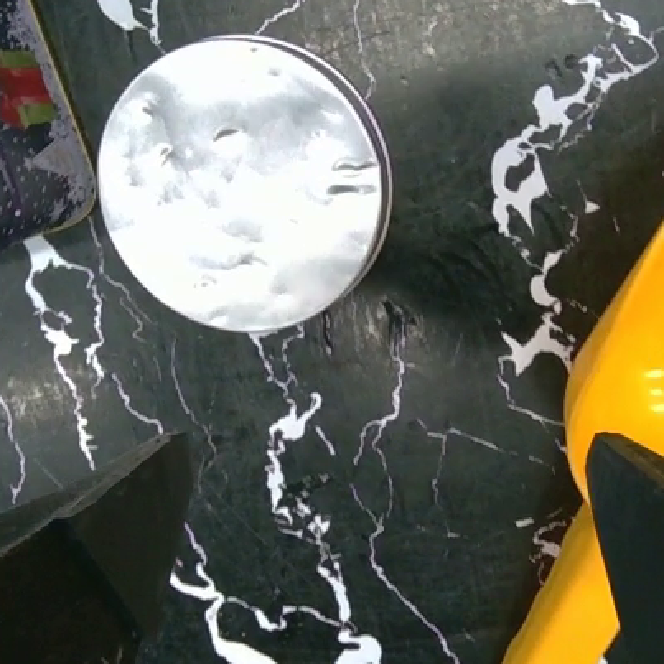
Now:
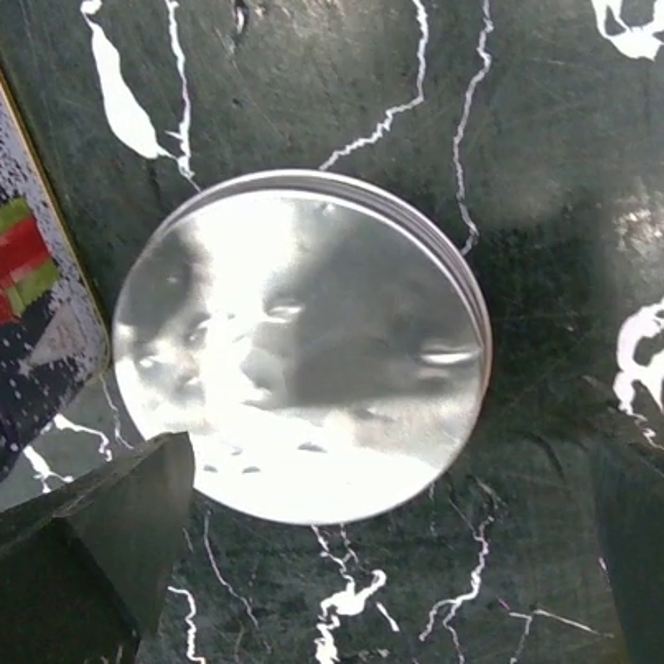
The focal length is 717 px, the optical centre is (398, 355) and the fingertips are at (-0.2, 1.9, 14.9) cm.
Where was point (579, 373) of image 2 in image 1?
[463, 199]
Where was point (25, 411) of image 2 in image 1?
[28, 194]
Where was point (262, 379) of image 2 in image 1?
[212, 200]
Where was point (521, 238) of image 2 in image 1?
[409, 85]
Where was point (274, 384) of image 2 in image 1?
[221, 205]
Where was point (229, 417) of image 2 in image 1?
[187, 235]
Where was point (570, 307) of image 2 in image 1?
[451, 142]
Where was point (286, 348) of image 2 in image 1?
[229, 172]
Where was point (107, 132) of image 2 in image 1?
[97, 10]
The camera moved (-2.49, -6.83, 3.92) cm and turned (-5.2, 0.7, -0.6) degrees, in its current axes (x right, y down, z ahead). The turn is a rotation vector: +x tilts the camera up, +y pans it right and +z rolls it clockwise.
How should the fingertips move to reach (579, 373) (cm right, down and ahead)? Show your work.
Match in image 1: (463, 199)
Lens distortion: small
Without the rotation = (463, 199) rotated by (5.2, -0.7, 0.6) degrees = (458, 130)
Disparity in y = 130 - 373 = -243 px
Pixels from centre = 130 - 355 = -225 px
Depth = (focal length * move down - pixels from centre * move ahead) / disparity = (717 * (-6.83) - (-225) * 3.92) / (-243) = (-4897.11 - (-882)) / (-243) = -4015.11 / (-243) = 16.5 cm
Right of the camera = (x - centre x) * depth / focal length = (579 - 398) * 16.5 / 717 = 4.2 cm
Down from the camera = (y - centre y) * depth / focal length = (373 - 355) * 16.5 / 717 = 0.4 cm
Offset = (right, down, depth) - fingertips = (4.2, 0.4, 16.5) - (-0.2, 1.9, 14.9) = (4.4, -1.5, 1.6) cm
Between the fingers? no
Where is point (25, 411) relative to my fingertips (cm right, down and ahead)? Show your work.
Match in image 1: (28, 194)
Lens distortion: small
Without the rotation = (28, 194) rotated by (5.2, -0.7, 0.6) degrees = (9, 119)
Disparity in y = 119 - 411 = -292 px
Pixels from centre = 119 - 355 = -236 px
Depth = (focal length * move down - pixels from centre * move ahead) / disparity = (717 * (-6.83) - (-236) * 3.92) / (-292) = (-4897.11 - (-925.12)) / (-292) = -3971.99 / (-292) = 13.6 cm
Right of the camera = (x - centre x) * depth / focal length = (25 - 398) * 13.6 / 717 = -7.1 cm
Down from the camera = (y - centre y) * depth / focal length = (411 - 355) * 13.6 / 717 = 1.1 cm
Offset = (right, down, depth) - fingertips = (-7.1, 1.1, 13.6) - (-0.2, 1.9, 14.9) = (-6.9, -0.8, -1.3) cm
Between the fingers? no
